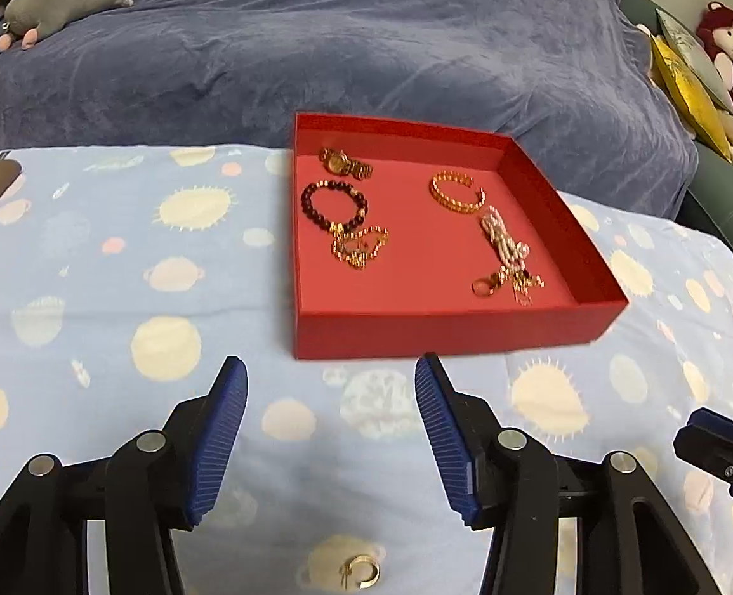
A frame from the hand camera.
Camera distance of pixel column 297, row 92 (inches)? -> 27.2 inches
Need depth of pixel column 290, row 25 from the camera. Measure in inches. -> 28.0 inches
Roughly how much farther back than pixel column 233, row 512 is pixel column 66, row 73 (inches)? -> 15.5 inches
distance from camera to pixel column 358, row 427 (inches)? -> 8.3 inches
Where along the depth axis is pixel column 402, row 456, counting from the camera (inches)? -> 8.1 inches
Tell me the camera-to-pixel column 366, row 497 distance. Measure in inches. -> 7.4 inches
